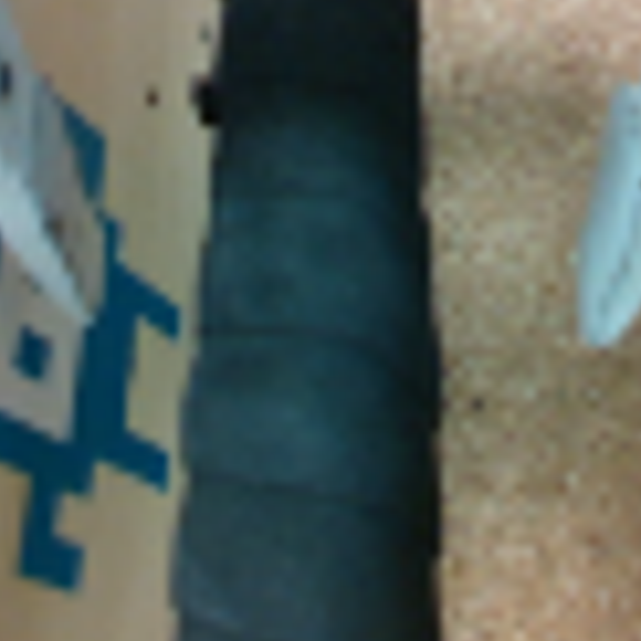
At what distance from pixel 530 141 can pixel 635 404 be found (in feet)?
0.27

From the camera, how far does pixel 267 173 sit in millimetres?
137

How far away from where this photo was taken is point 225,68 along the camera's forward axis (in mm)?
147

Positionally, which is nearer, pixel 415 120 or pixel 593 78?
pixel 415 120

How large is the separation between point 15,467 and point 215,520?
7.6cm

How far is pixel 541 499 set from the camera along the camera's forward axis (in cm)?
26.6

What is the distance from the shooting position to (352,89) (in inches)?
5.55

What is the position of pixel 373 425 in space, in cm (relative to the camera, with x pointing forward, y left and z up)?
(12.4, -0.6, -1.2)

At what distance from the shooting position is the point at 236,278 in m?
0.13

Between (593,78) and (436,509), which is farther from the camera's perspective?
(593,78)

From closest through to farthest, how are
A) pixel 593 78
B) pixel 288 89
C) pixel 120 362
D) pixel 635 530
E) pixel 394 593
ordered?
pixel 394 593 → pixel 288 89 → pixel 120 362 → pixel 635 530 → pixel 593 78

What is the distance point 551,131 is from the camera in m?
0.30

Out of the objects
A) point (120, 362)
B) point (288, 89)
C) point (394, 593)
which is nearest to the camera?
point (394, 593)

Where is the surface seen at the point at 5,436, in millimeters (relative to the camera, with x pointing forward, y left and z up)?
(186, 52, -19)

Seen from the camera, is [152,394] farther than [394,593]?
Yes

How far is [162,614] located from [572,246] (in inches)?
5.56

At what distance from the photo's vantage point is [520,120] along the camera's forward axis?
0.31m

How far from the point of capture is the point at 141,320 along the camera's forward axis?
22.6 centimetres

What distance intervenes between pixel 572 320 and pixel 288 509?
0.17 m

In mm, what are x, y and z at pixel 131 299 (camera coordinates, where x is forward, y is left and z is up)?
(224, 38, 4)

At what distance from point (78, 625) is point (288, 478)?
91 millimetres

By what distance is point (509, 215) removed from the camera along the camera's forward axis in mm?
298

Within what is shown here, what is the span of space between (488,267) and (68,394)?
0.13 metres
